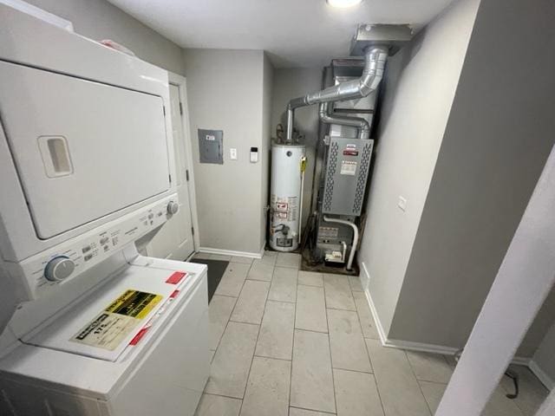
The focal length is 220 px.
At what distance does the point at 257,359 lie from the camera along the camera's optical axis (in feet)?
5.25

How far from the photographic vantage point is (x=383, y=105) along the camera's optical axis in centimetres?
226

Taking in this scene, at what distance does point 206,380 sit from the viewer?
1.37 m

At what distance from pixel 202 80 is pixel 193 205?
1.37m

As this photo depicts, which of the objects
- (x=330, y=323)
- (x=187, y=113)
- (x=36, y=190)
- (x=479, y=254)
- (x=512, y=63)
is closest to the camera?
(x=36, y=190)

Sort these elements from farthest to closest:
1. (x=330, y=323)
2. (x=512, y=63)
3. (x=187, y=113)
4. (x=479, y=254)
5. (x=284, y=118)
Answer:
(x=284, y=118), (x=187, y=113), (x=330, y=323), (x=479, y=254), (x=512, y=63)

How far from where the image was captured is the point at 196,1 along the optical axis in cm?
133

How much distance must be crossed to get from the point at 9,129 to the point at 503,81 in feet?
6.26

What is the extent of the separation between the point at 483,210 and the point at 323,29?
165 centimetres

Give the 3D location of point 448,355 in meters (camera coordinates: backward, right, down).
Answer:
(-1.70, 1.31, 1.13)

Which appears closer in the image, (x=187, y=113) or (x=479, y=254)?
(x=479, y=254)

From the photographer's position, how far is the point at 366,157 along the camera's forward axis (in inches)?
89.1

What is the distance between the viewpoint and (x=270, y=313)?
201cm

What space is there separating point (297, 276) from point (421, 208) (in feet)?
5.03

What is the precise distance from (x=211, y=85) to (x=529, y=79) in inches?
92.5

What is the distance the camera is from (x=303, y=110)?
2.94m

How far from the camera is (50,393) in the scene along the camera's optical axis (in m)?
0.63

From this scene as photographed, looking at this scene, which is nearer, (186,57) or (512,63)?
(512,63)

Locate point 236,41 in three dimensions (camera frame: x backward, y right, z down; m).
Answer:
(-1.96, -0.36, -1.47)

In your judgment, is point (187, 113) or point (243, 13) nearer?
point (243, 13)

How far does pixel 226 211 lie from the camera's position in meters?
2.70

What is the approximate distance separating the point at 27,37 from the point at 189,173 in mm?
2083

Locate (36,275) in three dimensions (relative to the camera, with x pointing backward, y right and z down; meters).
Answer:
(-0.54, -0.59, 0.16)
